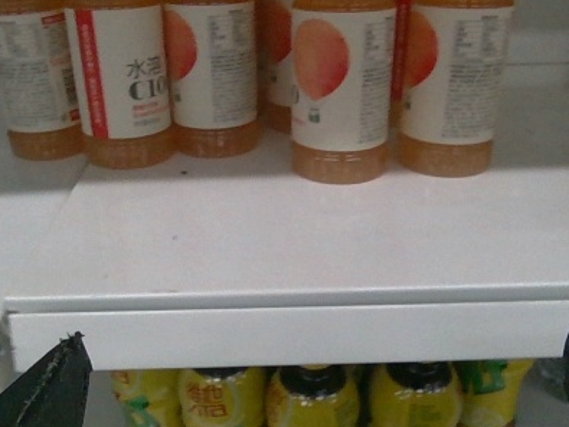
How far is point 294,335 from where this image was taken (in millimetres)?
275

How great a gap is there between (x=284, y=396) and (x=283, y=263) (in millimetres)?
146

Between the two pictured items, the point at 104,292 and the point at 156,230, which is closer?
the point at 104,292

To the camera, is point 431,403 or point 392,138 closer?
point 431,403

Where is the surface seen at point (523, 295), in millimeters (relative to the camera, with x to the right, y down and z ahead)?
(114, 40, 277)

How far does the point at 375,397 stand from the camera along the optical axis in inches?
16.38

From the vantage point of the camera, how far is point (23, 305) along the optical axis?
262mm

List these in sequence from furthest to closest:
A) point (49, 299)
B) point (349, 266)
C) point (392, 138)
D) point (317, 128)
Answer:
1. point (392, 138)
2. point (317, 128)
3. point (349, 266)
4. point (49, 299)

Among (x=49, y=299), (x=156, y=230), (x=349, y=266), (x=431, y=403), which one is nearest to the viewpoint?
(x=49, y=299)

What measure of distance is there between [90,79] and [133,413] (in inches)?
10.31

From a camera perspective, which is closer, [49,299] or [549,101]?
[49,299]

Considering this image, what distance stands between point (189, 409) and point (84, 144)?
0.21 m

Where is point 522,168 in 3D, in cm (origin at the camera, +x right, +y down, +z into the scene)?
(16.2, -3.0, 40.1)

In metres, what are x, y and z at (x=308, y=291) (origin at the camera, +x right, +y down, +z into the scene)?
(0.011, 0.037, 0.273)

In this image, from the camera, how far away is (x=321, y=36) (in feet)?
1.11

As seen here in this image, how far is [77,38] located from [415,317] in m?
0.27

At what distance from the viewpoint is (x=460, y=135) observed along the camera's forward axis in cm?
37.3

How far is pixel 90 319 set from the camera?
26.1 cm

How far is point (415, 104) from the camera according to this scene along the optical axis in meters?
0.38

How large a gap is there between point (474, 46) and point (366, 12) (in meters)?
0.07

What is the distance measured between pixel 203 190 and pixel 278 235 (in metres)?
0.07

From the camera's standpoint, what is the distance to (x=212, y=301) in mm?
269

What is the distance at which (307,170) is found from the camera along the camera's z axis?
38.0cm
